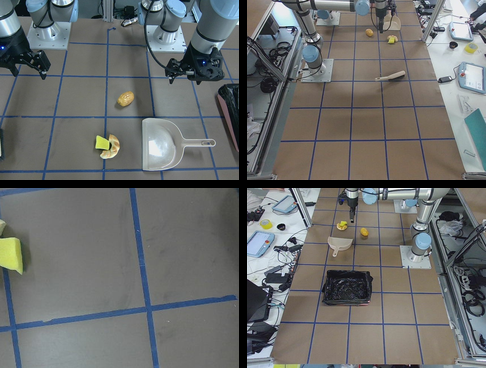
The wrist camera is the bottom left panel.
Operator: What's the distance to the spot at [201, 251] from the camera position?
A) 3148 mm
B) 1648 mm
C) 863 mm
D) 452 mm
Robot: D
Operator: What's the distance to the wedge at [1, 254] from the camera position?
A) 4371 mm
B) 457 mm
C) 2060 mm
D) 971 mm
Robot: B
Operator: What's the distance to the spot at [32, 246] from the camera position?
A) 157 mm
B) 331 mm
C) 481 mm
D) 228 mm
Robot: C
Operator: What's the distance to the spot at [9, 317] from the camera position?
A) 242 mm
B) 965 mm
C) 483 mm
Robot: C
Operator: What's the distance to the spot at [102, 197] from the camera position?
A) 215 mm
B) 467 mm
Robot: B
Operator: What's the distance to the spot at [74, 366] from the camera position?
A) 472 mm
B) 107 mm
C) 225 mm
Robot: A
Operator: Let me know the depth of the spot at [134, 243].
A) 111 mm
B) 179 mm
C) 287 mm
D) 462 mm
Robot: D
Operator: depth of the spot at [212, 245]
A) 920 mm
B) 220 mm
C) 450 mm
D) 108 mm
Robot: C
